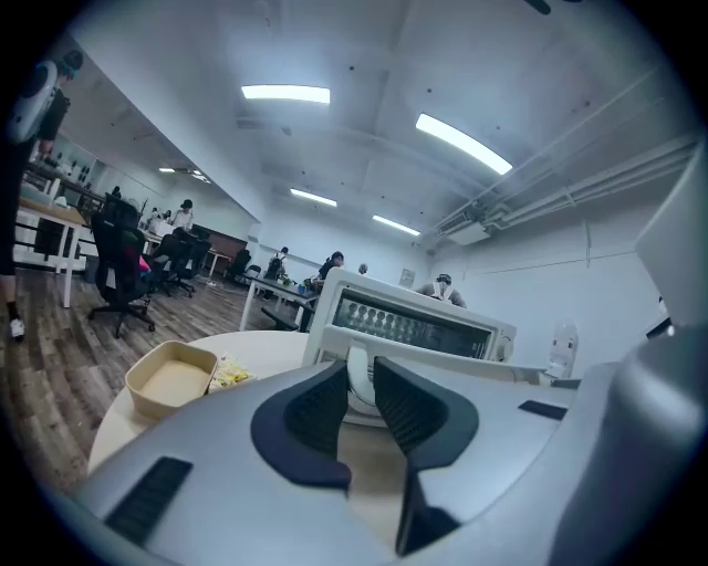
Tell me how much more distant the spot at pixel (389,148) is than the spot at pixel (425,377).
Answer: 2.2 meters
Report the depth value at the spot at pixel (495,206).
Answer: 2.3 meters
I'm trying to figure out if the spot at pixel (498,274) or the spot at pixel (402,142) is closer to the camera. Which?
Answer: The spot at pixel (402,142)
